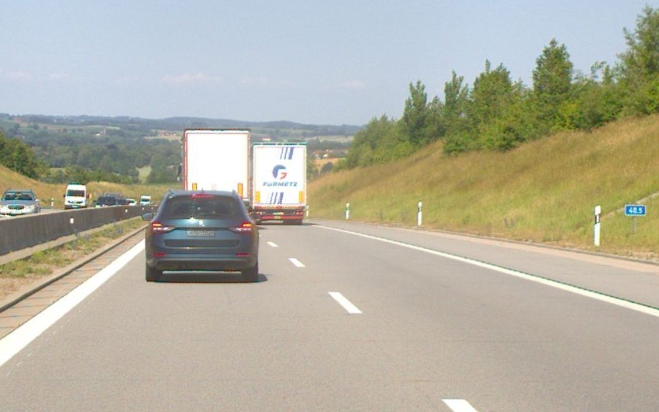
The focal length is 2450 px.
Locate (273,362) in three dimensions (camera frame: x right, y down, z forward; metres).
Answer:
(-0.48, 1.33, 20.94)

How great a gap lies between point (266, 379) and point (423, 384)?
4.22ft

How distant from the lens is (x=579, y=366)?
20.8 meters

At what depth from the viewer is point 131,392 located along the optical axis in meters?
17.8

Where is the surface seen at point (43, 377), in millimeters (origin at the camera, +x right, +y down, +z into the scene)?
(-2234, 1333, 19072)

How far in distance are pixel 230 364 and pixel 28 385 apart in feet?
8.38

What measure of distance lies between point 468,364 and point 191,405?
4354mm

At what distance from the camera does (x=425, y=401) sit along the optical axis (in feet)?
56.8

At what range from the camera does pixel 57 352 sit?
22.1m

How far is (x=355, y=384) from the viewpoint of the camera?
61.6ft

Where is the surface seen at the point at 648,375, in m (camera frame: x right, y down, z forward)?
(2.57, 1.36, 19.80)

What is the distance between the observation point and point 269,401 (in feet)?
56.5

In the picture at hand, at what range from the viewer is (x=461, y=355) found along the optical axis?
2214cm

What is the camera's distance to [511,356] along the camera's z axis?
22.0 meters

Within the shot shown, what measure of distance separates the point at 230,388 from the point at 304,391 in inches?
28.6

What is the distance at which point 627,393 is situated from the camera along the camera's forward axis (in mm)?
18240
